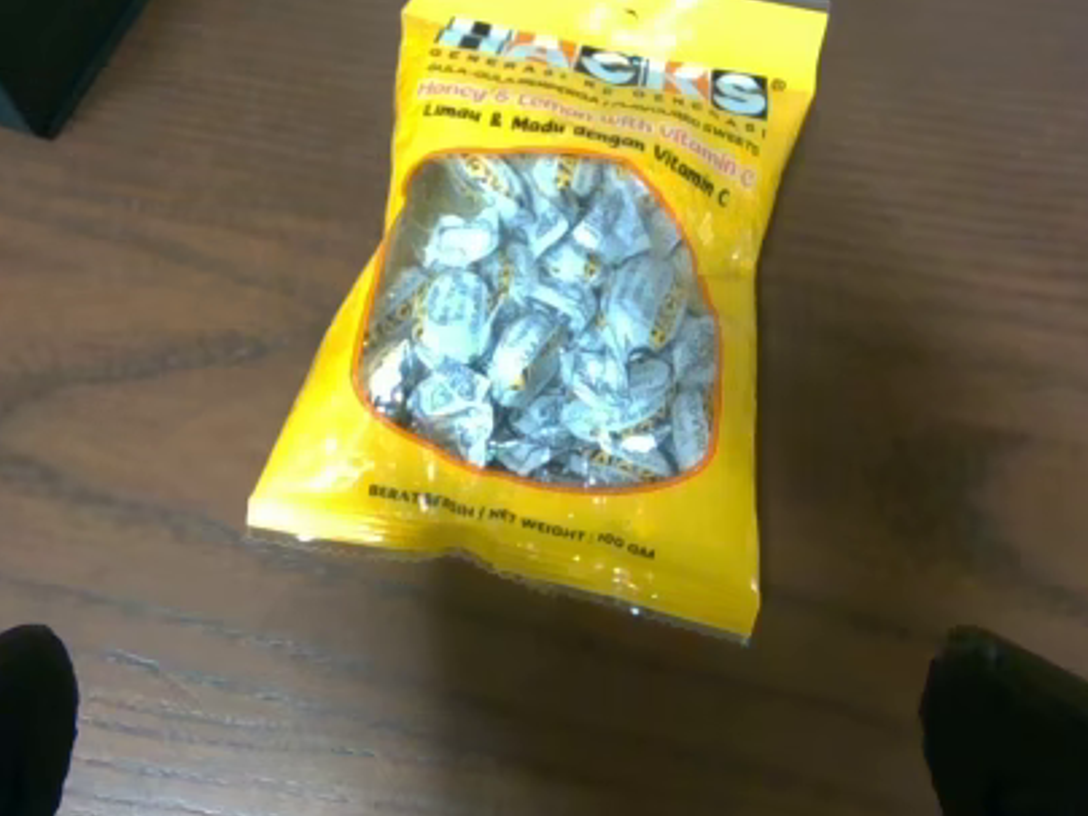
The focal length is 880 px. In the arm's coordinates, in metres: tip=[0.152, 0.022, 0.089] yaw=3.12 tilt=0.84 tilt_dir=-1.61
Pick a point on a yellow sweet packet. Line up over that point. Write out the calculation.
Yellow sweet packet: pixel (518, 432)
Spot straight below the gripper: (486, 726)
Error right in the image ≈ 0.006 m
Error up in the image ≈ 0.057 m
Image right, in the arm's axes = (cos(yaw), sin(yaw)) = (cos(3.12), sin(3.12)) = (-1.000, 0.022)
Image up, in the arm's axes = (-sin(yaw), cos(yaw)) = (-0.022, -1.000)
Move = error right × image right + error up × image up = 0.006 × (-1.000, 0.022) + 0.057 × (-0.022, -1.000) = (-0.007, -0.057) m
Target = tip + move = (0.152, 0.022) + (-0.007, -0.057) = (0.145, -0.035) m
Distance to move = √((-0.007)² + (-0.057)²) = 0.057 m
Lined up to begin with (within 0.02 m)? 0.057 ≥ 0.02, so no
